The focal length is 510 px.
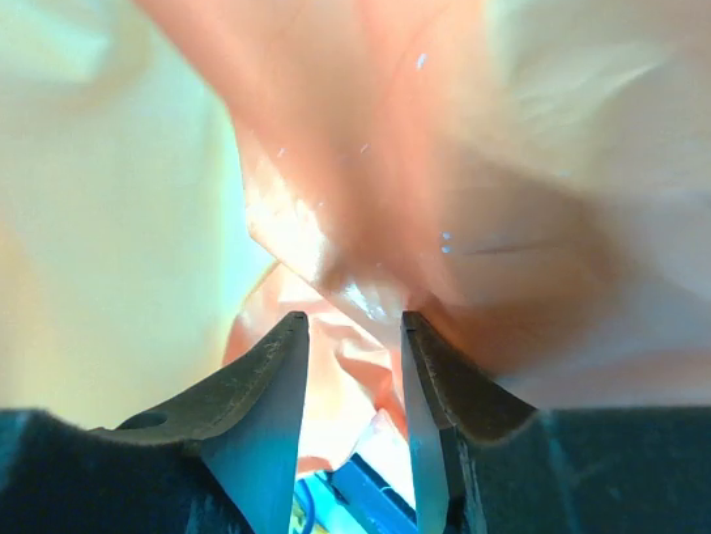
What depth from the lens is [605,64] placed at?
0.07 metres

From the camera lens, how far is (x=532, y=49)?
3.20 inches

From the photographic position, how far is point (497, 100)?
0.09 meters

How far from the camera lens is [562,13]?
0.07 meters

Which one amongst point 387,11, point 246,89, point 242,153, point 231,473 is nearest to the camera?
point 231,473

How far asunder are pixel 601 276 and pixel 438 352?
3.6 centimetres

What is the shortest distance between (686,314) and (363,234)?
0.286 feet

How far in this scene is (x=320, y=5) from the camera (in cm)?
11.5

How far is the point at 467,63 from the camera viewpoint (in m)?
0.09

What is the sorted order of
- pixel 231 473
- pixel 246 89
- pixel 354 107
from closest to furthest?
pixel 231 473 < pixel 354 107 < pixel 246 89

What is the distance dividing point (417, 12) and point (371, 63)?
0.066ft

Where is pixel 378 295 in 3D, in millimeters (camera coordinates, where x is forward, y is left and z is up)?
(161, -7, -9)

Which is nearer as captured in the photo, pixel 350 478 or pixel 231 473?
pixel 231 473

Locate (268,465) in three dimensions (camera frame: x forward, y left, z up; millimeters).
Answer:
(95, 16, -36)

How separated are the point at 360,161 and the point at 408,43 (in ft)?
0.13

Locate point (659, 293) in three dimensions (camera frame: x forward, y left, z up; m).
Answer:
(0.088, -0.054, -0.005)

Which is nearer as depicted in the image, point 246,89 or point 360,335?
point 246,89

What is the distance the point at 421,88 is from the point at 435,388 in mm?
60

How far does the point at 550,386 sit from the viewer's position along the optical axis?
12.7cm

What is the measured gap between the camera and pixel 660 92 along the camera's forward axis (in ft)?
0.23

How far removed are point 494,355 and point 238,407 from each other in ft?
0.25

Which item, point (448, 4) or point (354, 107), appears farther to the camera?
point (354, 107)

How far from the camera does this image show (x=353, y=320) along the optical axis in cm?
17.6
